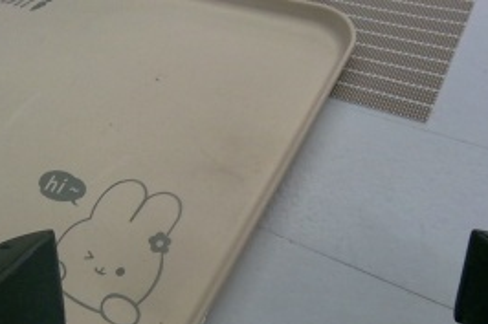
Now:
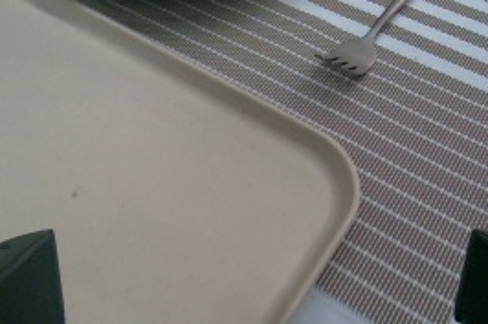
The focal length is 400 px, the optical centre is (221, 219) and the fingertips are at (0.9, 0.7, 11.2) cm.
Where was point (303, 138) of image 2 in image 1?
[308, 13]
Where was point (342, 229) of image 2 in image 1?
[342, 62]
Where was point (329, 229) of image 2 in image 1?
[335, 64]
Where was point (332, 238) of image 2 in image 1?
[336, 69]
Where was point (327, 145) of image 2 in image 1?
[325, 11]
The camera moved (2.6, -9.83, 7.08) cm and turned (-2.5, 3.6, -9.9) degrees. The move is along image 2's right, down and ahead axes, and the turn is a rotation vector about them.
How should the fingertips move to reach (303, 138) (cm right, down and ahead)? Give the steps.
In image 1: (308, 13)
Lens distortion: small
Without the rotation = (308, 13) rotated by (2.5, -3.6, 9.9) degrees = (320, 10)
Shift in y = 10 - 138 = -128 px
Pixels from centre = 10 - 219 = -209 px
Depth = (focal length · move down - pixels from centre · move ahead) / shift = (400 · (-9.83) - (-209) · 7.08) / (-128) = (-3932 - (-1479.72)) / (-128) = -2452.28 / (-128) = 19.2 cm
Right of the camera = (x - centre x) · depth / focal length = (303 - 221) · 19.2 / 400 = 3.9 cm
Down from the camera = (y - centre y) · depth / focal length = (138 - 219) · 19.2 / 400 = -3.9 cm
Offset = (right, down, depth) - fingertips = (3.9, -3.9, 19.2) - (0.9, 0.7, 11.2) = (3.0, -4.6, 8.0) cm
Would the fingertips close on that exact spot? no
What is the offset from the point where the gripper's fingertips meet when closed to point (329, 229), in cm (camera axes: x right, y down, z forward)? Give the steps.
In image 1: (335, 64)
Lens distortion: small
Without the rotation = (335, 64) rotated by (2.5, -3.6, 9.9) degrees = (336, 67)
Shift in y = 67 - 229 = -162 px
Pixels from centre = 67 - 219 = -152 px
Depth = (focal length · move down - pixels from centre · move ahead) / shift = (400 · (-9.83) - (-152) · 7.08) / (-162) = (-3932 - (-1076.16)) / (-162) = -2855.84 / (-162) = 17.6 cm
Right of the camera = (x - centre x) · depth / focal length = (329 - 221) · 17.6 / 400 = 4.8 cm
Down from the camera = (y - centre y) · depth / focal length = (229 - 219) · 17.6 / 400 = 0.4 cm
Offset = (right, down, depth) - fingertips = (4.8, 0.4, 17.6) - (0.9, 0.7, 11.2) = (3.9, -0.3, 6.4) cm
Would the fingertips close on that exact spot? no
